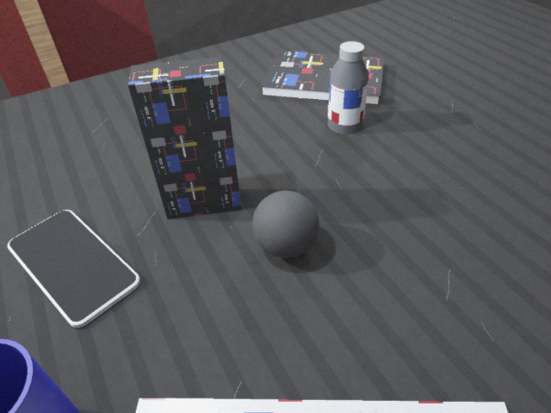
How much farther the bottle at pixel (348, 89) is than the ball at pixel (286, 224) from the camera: 15 cm.
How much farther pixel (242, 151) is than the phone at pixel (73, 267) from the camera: 14 cm.
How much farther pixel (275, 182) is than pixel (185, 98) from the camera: 14 cm.
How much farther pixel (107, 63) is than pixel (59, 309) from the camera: 146 cm.
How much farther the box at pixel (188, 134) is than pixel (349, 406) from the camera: 8 cm.
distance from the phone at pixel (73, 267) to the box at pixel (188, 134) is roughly 18 cm
